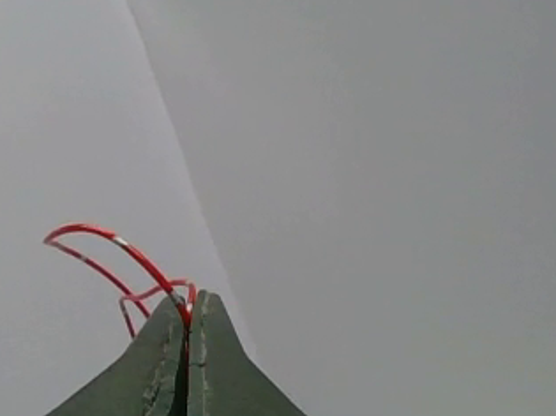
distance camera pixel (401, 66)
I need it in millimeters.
684 millimeters or so.
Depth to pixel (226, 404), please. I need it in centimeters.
8.6 centimeters from the camera.
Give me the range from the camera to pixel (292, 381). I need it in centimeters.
Estimated at 97.3 centimeters.
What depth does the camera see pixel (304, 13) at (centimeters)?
74.0 centimeters from the camera.
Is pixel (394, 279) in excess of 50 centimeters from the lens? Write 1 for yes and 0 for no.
1
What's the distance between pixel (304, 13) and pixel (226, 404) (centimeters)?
Approximately 69.3 centimeters.
